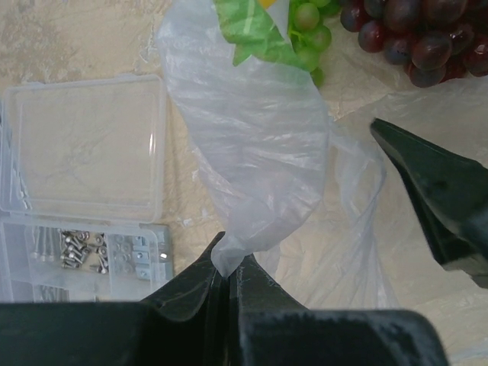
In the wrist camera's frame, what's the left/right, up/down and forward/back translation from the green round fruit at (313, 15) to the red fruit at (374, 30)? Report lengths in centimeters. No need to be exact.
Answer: 3cm right / 2cm down / 3cm back
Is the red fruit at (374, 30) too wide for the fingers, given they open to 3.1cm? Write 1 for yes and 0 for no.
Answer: 0
